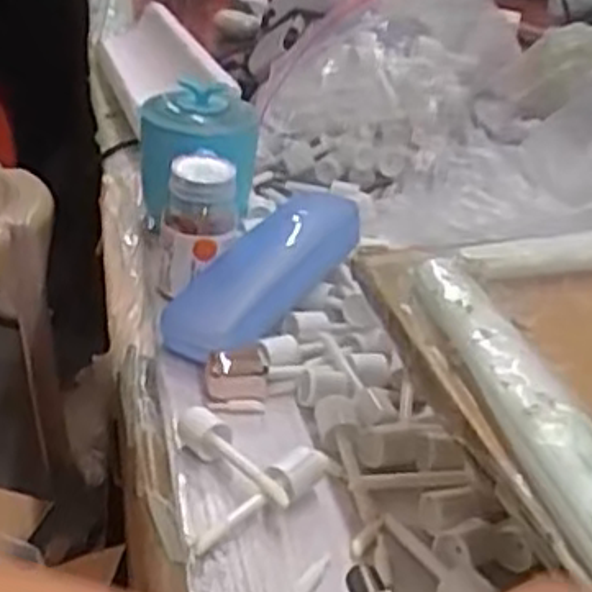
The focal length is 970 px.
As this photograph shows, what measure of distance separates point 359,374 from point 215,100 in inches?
9.69

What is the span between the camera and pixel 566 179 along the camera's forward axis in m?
0.610

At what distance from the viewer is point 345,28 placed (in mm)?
787

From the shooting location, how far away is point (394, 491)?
0.457 metres

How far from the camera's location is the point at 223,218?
0.595 metres

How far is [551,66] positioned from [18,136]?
5.081 ft

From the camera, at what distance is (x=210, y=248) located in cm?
59.4

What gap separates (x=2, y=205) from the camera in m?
1.471

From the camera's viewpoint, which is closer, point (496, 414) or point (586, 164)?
point (496, 414)

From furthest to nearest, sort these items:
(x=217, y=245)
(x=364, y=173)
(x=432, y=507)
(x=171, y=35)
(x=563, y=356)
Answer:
(x=171, y=35)
(x=364, y=173)
(x=217, y=245)
(x=432, y=507)
(x=563, y=356)

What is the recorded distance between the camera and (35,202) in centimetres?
149.8

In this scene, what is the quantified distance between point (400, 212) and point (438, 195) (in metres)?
0.027

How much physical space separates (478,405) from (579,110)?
0.311 metres

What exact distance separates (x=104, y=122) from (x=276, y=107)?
1.045ft

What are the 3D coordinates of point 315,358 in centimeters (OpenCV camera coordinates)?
(1.1, 3.5, 54.7)

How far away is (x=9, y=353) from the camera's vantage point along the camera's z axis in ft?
6.341

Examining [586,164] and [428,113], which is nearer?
[586,164]

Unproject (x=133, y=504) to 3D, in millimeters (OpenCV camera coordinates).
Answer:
(-76, 97, 444)

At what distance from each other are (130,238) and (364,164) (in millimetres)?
208

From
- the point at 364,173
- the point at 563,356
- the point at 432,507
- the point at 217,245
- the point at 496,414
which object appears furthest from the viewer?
the point at 364,173

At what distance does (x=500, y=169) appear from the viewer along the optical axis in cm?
60.9

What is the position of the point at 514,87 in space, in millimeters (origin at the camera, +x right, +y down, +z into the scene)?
(157, -150, 733)

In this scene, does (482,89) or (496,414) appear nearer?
(496,414)
